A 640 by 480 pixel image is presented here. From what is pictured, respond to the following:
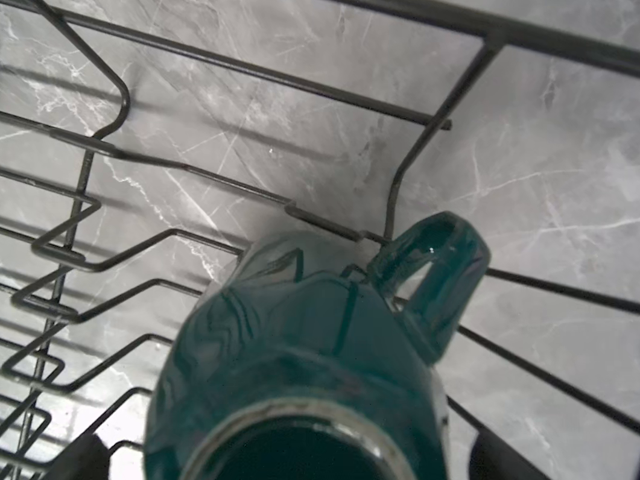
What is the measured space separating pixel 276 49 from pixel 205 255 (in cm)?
10.5

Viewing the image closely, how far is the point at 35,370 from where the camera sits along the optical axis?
0.681ft

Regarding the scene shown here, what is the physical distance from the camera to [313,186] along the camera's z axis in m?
0.207

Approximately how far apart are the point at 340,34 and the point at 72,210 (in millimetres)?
163

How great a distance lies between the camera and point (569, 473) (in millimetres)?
225

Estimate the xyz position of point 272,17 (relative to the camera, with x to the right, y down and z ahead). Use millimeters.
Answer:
(-25, -105, 200)

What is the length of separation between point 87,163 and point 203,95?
7.0 centimetres

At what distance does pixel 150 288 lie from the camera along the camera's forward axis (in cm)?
20.7

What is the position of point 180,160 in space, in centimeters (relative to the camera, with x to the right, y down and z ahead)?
(-7.3, -3.9, 20.2)

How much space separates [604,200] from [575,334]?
0.063 meters

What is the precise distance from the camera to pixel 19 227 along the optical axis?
0.202 metres

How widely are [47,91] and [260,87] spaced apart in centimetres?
11.4

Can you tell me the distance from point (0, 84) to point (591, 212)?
0.309 metres

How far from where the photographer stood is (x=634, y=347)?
0.725 ft

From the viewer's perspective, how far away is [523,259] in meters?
0.215

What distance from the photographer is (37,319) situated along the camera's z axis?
0.206 m

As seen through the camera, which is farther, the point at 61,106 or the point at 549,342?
the point at 549,342

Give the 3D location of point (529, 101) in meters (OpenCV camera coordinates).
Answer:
(0.100, -0.064, 0.209)

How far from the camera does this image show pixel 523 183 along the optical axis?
0.696ft
